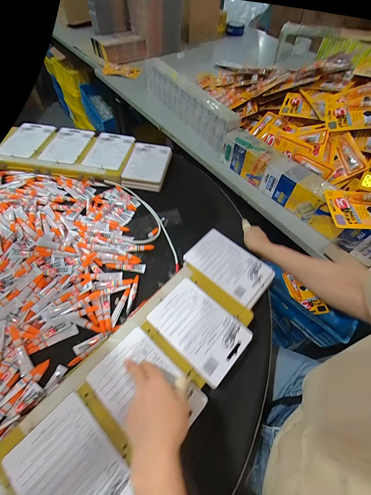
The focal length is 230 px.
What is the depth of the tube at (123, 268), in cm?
51.6
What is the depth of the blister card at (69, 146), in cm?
70.5
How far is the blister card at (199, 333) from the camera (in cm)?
41.7
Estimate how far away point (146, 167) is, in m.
0.677
